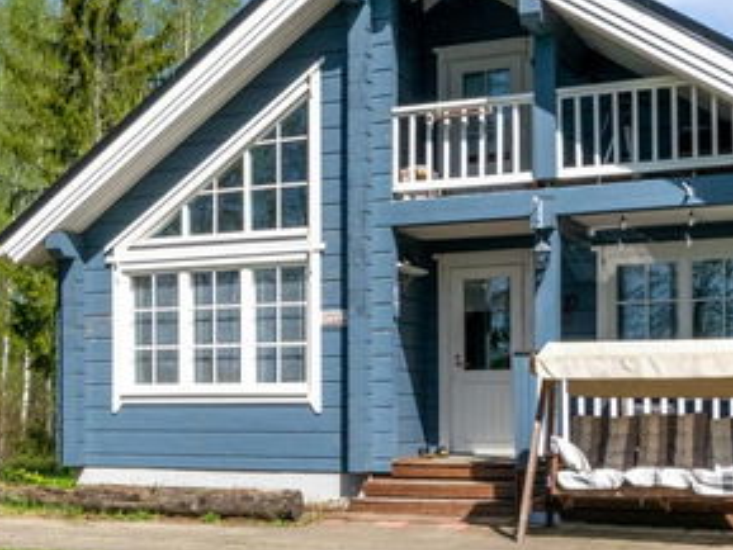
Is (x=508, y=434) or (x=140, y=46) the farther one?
(x=140, y=46)

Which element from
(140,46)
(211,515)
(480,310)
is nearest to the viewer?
(211,515)

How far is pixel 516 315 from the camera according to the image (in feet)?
44.5

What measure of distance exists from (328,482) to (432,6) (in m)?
5.36

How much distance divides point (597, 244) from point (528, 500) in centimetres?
398

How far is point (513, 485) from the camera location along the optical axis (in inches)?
463

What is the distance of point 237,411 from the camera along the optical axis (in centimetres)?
1287

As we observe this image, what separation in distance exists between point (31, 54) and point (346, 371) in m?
12.0

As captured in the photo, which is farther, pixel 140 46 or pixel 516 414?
pixel 140 46

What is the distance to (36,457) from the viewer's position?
19898 mm

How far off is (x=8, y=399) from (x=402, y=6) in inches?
396

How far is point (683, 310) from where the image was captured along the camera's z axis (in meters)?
13.0

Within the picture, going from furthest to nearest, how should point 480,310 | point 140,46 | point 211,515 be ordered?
1. point 140,46
2. point 480,310
3. point 211,515

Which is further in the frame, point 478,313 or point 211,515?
point 478,313

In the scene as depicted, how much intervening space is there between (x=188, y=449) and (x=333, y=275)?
2.50 m

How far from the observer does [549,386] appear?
10.4 m

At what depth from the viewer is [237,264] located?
1299 centimetres

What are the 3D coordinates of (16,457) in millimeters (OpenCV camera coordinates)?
(-5778, 3026, 19477)

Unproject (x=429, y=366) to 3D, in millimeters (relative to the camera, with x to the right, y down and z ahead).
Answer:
(666, 1003, 13560)

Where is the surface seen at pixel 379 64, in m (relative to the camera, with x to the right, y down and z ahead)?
(0.10, -2.10, 12.57)

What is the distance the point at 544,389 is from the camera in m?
10.3

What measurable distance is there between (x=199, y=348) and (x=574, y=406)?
12.9 feet

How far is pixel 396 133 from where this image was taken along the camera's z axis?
42.2ft
